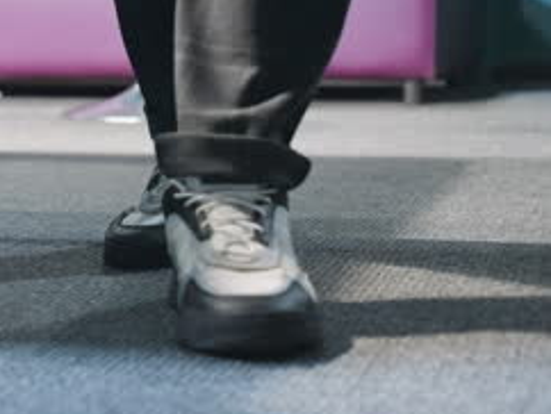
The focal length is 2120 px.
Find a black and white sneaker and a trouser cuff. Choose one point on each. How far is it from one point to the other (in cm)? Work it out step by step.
Black and white sneaker: pixel (237, 271), depth ≈ 155.5 cm
Trouser cuff: pixel (231, 160), depth ≈ 159.4 cm
Difference across the image ≈ 8.2 cm
Depth difference = 159.4 - 155.5 = 3.9 cm
Distance = √(difference across the image² + depth difference²) = √(8.2² + 3.9²) = 9.1 cm
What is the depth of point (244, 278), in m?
1.55
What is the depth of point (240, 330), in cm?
150.9
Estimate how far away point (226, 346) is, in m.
1.51
